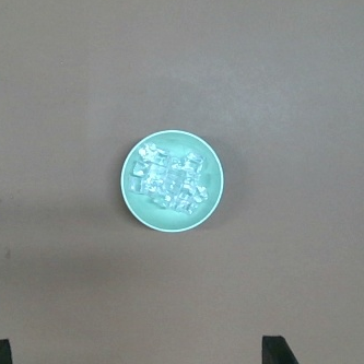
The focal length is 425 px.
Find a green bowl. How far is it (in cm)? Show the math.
Pixel: (128, 181)
Endpoints: (121, 181), (224, 181)
Apparent size = 224 - 121 = 103 px
Actual size ≈ 13.8 cm
Depth = focal length * actual size / apparent size = 425 * 13.8 / 103 = 56.9 cm
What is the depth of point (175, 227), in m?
0.579
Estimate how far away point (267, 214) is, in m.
0.619
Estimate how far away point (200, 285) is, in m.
0.629
